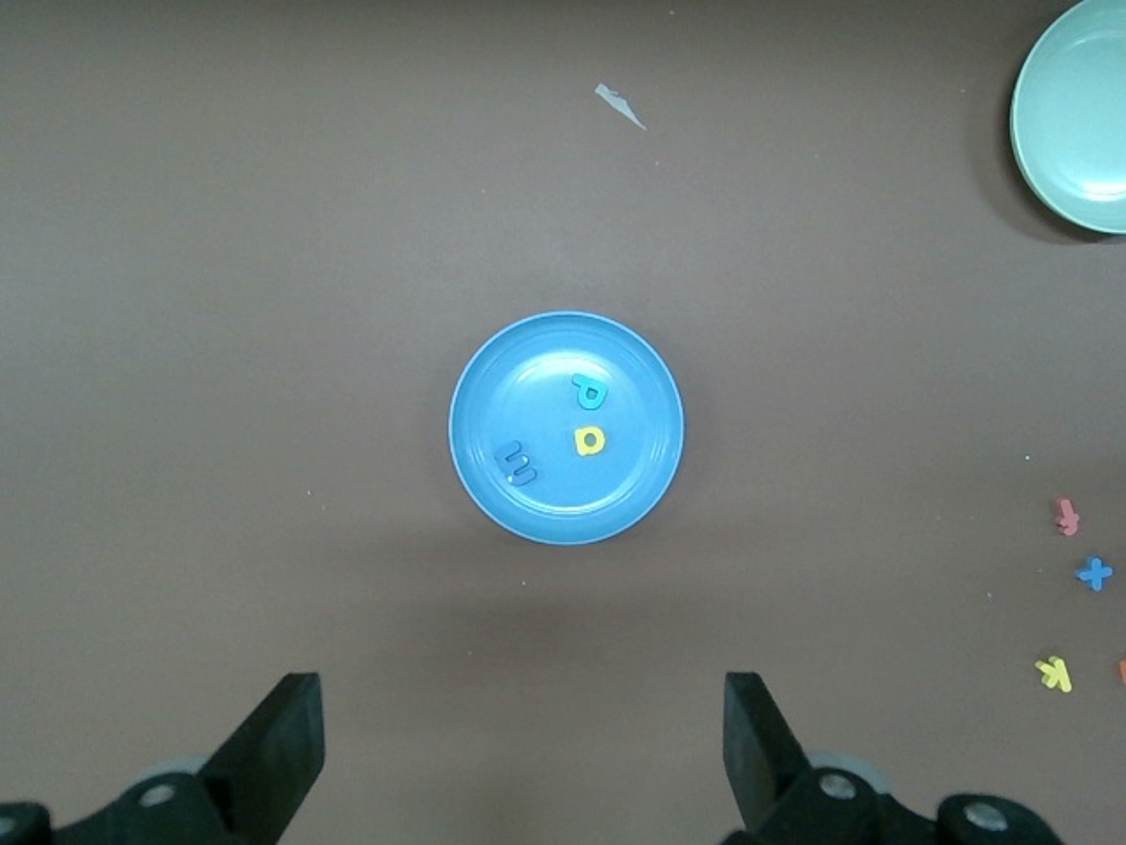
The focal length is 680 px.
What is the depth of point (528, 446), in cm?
59.5
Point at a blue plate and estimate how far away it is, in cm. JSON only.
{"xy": [565, 412], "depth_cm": 59.3}
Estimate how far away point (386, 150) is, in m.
0.581
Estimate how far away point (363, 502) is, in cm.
60.5
